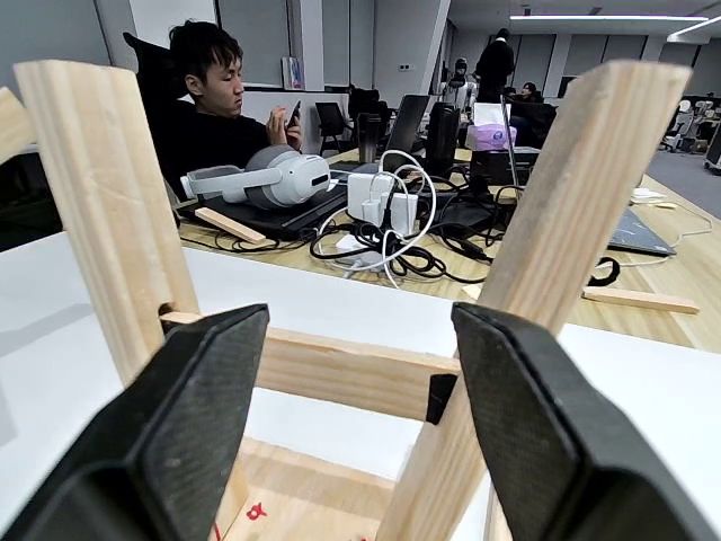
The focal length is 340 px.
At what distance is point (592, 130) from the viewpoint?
83mm

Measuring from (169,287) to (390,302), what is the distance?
0.971ft

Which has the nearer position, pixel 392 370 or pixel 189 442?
pixel 189 442

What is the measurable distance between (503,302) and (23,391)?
0.384 m

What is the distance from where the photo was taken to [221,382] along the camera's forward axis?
0.239 ft

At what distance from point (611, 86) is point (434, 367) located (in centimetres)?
9.4

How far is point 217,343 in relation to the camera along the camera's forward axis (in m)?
0.072

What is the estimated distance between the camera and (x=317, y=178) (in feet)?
2.225

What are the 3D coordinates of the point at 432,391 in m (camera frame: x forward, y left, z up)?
(0.128, -0.027, -0.038)

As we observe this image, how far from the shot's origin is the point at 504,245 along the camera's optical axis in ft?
0.385

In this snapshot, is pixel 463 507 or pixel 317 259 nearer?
pixel 463 507

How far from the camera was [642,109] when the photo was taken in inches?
3.11

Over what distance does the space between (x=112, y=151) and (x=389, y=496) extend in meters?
0.216

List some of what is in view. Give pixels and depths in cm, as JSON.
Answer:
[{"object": "leaning leg", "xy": [558, 214], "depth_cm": 9.1}, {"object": "crossbar", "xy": [339, 370], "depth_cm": 13.5}]

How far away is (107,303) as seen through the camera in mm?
135

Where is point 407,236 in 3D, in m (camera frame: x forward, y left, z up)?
(0.557, -0.077, 0.088)

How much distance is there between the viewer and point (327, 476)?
0.207 metres

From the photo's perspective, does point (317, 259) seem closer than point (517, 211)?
No
